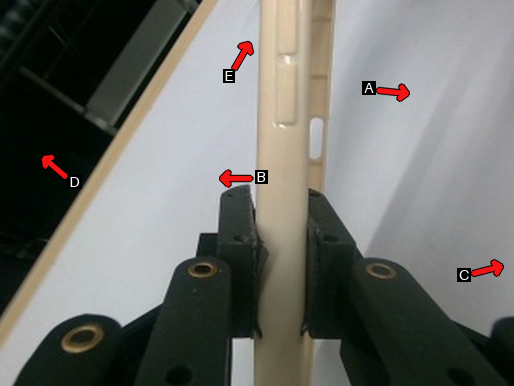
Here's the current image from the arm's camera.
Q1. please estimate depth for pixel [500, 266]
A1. The camera depth at pixel [500, 266] is 5.6 in.

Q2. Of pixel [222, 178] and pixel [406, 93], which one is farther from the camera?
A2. In terms of distance to the camera, between pixel [406, 93] and pixel [222, 178] the larger belongs to pixel [222, 178].

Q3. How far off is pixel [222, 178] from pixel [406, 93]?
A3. The 3D distance between pixel [406, 93] and pixel [222, 178] comes to 5.3 in.

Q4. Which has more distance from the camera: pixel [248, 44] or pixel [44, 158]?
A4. Comparing pixel [248, 44] and pixel [44, 158], the more distant object is pixel [44, 158].

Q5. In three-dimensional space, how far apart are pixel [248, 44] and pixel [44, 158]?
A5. The distance separating pixel [248, 44] and pixel [44, 158] is roughly 50.7 in.

